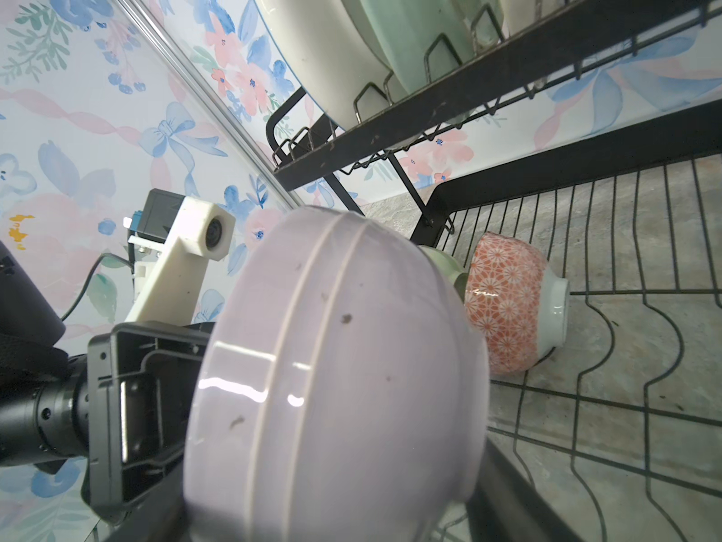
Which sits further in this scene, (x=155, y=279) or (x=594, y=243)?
(x=594, y=243)

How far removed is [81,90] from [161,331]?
0.699 metres

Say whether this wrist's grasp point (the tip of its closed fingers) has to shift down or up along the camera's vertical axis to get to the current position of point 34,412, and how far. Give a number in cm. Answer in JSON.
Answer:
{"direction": "down", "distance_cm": 2.1}

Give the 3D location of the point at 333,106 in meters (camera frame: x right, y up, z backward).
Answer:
(-0.017, 0.089, -0.176)

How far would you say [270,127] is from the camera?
242 mm

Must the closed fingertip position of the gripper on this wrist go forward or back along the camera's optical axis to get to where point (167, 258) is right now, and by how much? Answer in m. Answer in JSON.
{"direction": "forward", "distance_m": 0.074}

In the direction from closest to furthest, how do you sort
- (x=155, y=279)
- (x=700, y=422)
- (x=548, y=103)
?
(x=155, y=279) → (x=700, y=422) → (x=548, y=103)

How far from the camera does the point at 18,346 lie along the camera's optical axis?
0.475 feet

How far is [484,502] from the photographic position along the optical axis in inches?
3.03

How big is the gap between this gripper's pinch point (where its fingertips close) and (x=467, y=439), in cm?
4.0

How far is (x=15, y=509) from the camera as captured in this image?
0.441 metres

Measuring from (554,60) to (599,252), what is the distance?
26.6 cm

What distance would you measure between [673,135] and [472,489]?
37.6 centimetres

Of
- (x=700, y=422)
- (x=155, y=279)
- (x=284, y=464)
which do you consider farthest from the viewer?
(x=700, y=422)

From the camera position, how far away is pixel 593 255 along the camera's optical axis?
1.047ft

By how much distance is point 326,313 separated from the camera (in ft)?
0.220

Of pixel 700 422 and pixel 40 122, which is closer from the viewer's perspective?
pixel 700 422

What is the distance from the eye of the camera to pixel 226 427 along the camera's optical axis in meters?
0.061

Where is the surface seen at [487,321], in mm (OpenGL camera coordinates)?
(88, -34, -221)

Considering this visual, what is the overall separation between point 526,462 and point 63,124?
81.7 cm

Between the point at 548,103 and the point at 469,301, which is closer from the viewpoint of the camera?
the point at 469,301

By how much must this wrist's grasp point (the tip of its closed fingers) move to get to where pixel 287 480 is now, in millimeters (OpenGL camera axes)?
(-7, 11, 34)

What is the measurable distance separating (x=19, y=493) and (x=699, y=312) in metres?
0.877

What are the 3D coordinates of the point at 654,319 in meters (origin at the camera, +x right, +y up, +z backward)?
(0.231, -0.036, -0.257)

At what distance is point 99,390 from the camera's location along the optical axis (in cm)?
11.3

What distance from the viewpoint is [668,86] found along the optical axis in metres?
0.396

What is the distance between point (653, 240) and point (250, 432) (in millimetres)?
378
